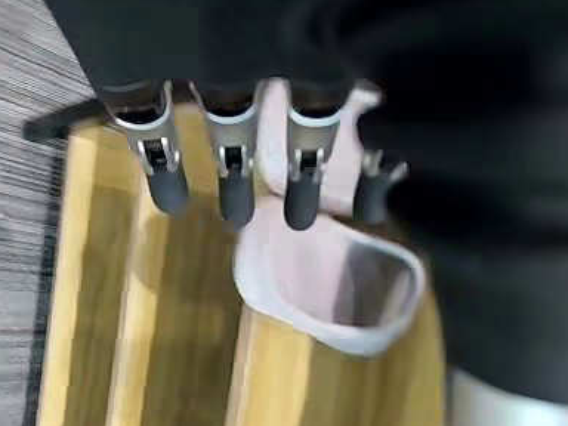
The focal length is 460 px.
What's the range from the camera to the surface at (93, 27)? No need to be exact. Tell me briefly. Approximately 8 cm.
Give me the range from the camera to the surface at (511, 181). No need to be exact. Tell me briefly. Somewhere near 7 cm.
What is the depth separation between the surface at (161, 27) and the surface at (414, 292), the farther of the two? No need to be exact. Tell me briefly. 27 cm, approximately.
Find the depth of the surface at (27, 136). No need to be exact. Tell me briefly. Close to 67 cm.
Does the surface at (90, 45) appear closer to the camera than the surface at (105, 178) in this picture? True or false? true
